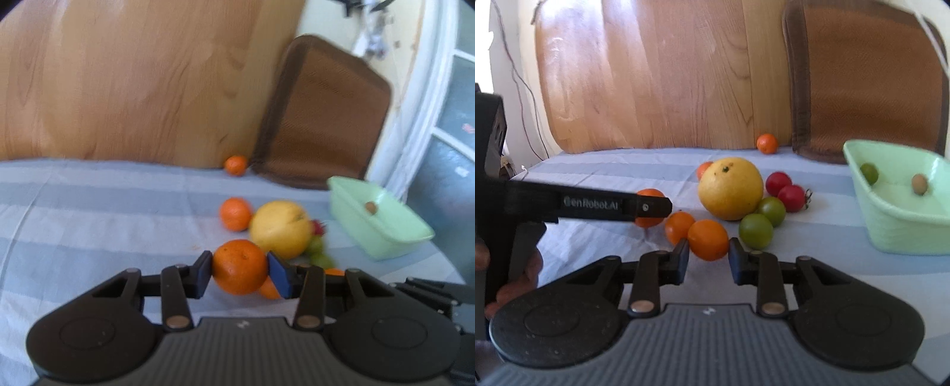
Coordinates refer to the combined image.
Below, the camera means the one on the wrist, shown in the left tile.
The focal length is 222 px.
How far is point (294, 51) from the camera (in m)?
0.322
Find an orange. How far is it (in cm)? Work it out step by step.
Location: (239, 266)
Opposite edges: (212, 267), (267, 267)
Apparent size = 267 − 212 = 55 px
Real size ≈ 3.5 cm
Distance = focal length × real size ÷ apparent size = 222 × 3.5 ÷ 55 = 14.1 cm
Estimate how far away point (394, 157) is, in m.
0.564
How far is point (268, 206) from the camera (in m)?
0.221
